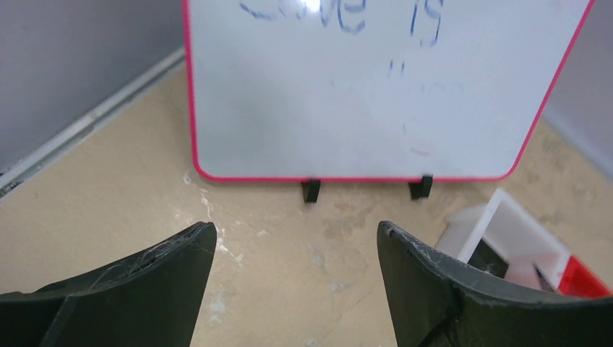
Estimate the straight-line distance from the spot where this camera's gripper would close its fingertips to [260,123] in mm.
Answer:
197

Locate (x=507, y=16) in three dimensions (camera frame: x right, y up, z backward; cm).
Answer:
(20.2, 16.4, -31.5)

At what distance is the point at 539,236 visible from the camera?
0.369 m

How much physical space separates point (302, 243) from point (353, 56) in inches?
8.49

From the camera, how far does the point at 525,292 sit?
0.068 meters

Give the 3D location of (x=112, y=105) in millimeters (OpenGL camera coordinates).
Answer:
(-246, 87, -380)

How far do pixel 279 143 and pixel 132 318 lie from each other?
0.268 metres

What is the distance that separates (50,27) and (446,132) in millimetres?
422

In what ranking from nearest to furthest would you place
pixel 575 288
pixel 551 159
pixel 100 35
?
pixel 100 35 → pixel 575 288 → pixel 551 159

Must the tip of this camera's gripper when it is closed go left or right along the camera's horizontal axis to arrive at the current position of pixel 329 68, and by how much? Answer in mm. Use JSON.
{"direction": "right", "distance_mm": 26}

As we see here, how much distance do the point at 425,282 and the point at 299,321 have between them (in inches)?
11.50

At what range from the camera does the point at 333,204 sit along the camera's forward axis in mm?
394

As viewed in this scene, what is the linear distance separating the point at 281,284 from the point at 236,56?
0.244m

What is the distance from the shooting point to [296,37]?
0.942 ft

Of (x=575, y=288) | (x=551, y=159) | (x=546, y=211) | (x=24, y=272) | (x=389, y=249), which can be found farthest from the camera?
(x=551, y=159)

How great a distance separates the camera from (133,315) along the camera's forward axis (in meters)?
0.079

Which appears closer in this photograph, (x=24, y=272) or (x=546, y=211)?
(x=24, y=272)

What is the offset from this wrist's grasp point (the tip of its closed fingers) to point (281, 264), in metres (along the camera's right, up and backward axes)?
(-0.026, -0.077, -0.209)

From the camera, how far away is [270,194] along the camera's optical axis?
37.6cm

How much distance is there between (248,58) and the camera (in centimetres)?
28.9

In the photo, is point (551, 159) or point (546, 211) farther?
point (551, 159)

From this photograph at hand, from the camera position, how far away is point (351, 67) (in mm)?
310

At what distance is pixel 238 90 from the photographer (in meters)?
0.302

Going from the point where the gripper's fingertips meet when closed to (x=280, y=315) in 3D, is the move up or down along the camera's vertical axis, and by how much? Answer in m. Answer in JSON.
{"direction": "down", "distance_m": 0.129}

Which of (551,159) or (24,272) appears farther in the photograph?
(551,159)

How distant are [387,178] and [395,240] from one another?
272 mm

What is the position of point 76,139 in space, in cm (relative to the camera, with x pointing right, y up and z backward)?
(-26.9, 4.3, -35.3)
